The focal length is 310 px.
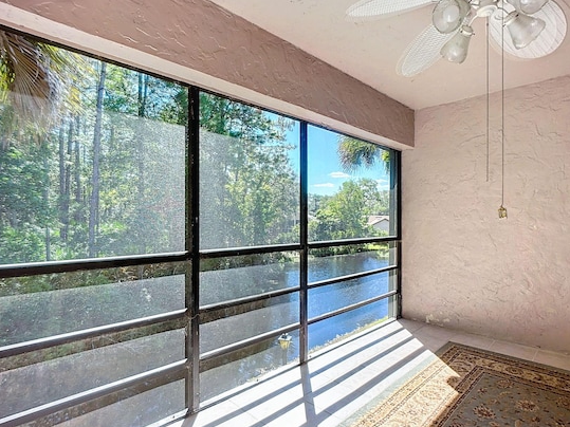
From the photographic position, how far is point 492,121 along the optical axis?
9.82ft

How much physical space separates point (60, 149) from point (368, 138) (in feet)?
8.54

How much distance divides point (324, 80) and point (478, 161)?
6.09ft

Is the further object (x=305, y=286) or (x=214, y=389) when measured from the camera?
(x=305, y=286)

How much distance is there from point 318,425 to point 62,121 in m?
2.12

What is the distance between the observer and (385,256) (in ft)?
11.7

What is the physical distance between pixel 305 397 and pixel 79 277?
1.56 m

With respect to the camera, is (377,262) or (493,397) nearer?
(493,397)

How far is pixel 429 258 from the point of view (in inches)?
136

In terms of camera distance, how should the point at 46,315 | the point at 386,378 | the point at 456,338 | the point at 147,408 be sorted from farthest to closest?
1. the point at 456,338
2. the point at 386,378
3. the point at 147,408
4. the point at 46,315

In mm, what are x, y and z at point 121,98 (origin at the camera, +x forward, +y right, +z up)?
(1756, -881, 621)

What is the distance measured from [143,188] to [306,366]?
1.86m

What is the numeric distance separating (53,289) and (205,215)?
2.83ft

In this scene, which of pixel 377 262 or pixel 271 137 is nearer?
pixel 271 137

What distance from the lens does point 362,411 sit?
6.26ft

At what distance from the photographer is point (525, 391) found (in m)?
2.05

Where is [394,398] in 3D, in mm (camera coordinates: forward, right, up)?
(2022, 741, -1242)

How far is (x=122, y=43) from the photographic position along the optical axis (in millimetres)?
1512

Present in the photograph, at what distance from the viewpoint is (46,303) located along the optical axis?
5.03 feet

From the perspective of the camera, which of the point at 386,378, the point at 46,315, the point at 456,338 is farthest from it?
the point at 456,338

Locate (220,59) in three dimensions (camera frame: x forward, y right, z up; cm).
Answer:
(184, -37, 89)

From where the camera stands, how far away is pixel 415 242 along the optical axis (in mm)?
3579

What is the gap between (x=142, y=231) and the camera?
1.82 meters
